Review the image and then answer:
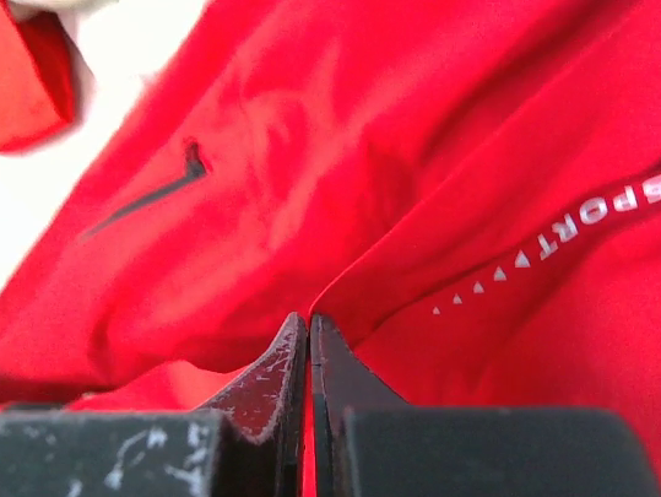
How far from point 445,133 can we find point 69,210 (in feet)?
1.011

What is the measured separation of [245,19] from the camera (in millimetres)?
286

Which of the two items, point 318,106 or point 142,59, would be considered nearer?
point 318,106

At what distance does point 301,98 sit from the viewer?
252mm

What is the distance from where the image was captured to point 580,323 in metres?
0.197

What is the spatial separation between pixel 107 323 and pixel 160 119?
14.5 centimetres

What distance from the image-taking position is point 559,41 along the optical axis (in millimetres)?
192

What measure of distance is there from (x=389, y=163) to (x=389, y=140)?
0.011m

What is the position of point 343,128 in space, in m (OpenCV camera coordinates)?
(0.006, -0.058, 0.233)

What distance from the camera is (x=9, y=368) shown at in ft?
1.195

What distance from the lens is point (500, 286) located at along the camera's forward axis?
0.208 m

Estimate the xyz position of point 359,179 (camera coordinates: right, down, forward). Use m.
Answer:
(0.014, -0.032, 0.230)

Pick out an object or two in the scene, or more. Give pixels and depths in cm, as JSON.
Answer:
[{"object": "white lettering", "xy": [595, 215], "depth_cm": 19.1}]

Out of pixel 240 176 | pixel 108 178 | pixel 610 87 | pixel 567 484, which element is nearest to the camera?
pixel 567 484

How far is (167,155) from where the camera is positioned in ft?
1.072

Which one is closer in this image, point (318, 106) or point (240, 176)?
point (318, 106)

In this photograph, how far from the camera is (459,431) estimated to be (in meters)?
0.038

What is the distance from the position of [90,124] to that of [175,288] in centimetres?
25.5
